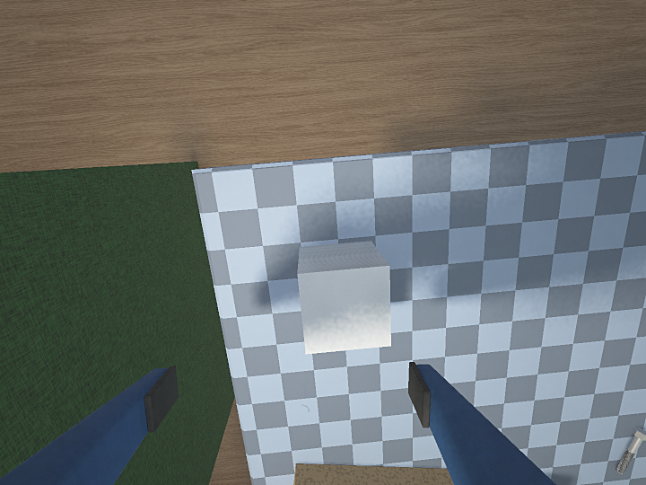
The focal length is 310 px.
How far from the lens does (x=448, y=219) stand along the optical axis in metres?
0.146

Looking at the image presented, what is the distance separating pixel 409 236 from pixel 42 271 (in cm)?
44.3

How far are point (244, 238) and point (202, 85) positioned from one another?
0.913 meters

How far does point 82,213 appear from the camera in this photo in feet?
1.469

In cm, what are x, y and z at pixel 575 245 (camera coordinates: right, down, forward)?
(12.5, 0.2, 15.3)

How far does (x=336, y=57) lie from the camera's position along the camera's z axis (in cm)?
87.8

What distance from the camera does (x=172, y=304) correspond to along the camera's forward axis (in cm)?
69.4

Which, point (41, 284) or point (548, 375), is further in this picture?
point (41, 284)

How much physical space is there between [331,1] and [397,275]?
3.149 ft

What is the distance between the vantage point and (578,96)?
0.939 metres

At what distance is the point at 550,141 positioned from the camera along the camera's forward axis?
140 millimetres

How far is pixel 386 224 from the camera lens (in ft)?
0.477

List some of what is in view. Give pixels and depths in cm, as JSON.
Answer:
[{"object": "bolt", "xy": [631, 449], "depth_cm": 18.7}, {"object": "block", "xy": [344, 297], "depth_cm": 11.7}]

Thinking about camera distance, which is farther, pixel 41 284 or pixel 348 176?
pixel 41 284

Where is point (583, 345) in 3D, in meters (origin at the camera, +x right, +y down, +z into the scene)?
(0.143, 0.056, 0.170)

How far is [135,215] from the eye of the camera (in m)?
0.582

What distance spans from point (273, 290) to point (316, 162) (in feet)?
0.212
